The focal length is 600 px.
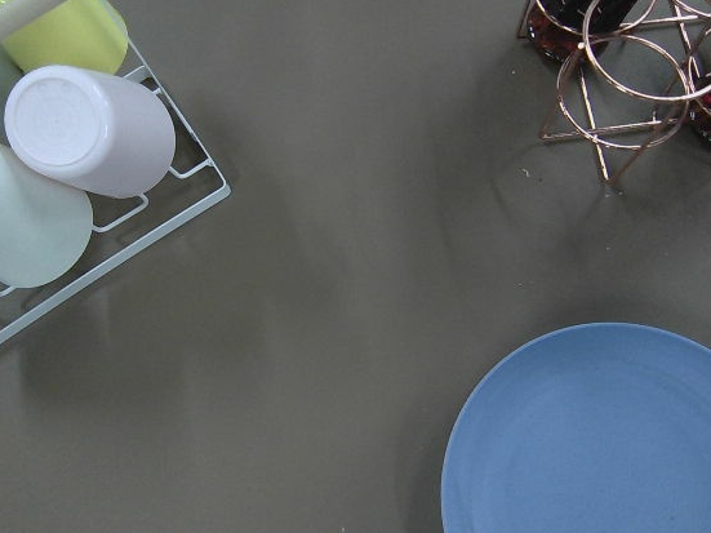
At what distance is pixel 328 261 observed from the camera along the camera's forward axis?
1.424 ft

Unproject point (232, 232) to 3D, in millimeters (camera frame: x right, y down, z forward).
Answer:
(-91, -25, 444)

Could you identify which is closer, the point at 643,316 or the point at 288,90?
the point at 643,316

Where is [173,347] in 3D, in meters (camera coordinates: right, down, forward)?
(-0.129, 0.058, 0.423)

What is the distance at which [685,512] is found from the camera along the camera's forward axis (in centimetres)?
37.2

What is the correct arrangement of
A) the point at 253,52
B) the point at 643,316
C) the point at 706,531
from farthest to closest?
the point at 253,52
the point at 643,316
the point at 706,531

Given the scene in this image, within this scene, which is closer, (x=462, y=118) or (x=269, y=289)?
(x=269, y=289)

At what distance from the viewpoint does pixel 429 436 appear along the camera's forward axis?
0.397 meters

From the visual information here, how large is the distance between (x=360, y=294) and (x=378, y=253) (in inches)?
1.31

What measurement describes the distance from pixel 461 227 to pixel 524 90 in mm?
122

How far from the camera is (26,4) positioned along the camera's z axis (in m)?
0.301

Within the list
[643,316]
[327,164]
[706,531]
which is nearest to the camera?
[706,531]

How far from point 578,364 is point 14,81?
1.317 feet

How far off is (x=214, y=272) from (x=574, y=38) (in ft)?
1.020

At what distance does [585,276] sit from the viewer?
422 millimetres

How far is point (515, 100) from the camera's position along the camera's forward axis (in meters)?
0.463

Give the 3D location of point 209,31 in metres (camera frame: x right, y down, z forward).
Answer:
(-0.119, -0.192, 0.494)

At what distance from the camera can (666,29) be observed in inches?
18.65

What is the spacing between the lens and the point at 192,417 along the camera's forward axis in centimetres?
40.8

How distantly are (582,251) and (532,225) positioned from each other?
0.039 m

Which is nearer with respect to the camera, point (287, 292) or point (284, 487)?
point (284, 487)

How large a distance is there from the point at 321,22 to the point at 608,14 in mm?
215

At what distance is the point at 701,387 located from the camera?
383 millimetres
